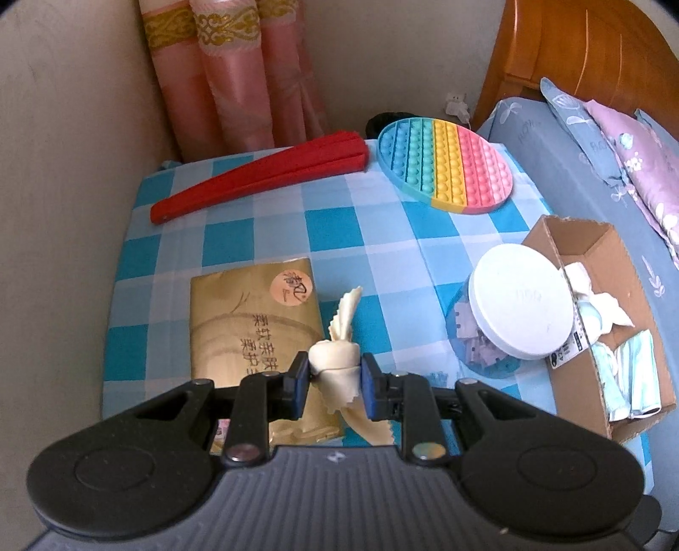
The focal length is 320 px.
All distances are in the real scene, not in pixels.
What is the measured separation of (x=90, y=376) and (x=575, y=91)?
147.5 cm

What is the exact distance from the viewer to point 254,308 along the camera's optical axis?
0.693ft

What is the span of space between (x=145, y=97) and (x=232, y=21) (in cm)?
19.0

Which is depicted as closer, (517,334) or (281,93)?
(517,334)

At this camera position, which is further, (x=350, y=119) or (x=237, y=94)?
(x=350, y=119)

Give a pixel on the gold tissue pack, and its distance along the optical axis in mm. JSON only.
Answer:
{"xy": [254, 334], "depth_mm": 202}

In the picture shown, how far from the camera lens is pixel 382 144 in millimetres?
393

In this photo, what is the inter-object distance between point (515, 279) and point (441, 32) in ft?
3.340

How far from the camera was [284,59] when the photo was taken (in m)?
0.423

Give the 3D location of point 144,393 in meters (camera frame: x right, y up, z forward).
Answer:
(-0.171, -0.097, 0.232)

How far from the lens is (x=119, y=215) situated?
306 millimetres

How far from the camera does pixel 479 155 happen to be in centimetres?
39.6

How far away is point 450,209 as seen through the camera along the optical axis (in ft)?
1.134

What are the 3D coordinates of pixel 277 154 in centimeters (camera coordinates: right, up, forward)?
(-7.2, 16.0, 36.1)

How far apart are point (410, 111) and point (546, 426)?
1.231 metres

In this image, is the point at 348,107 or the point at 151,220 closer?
the point at 151,220

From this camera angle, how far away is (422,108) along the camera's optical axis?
1.042 metres

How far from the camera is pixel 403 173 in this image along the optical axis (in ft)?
1.194
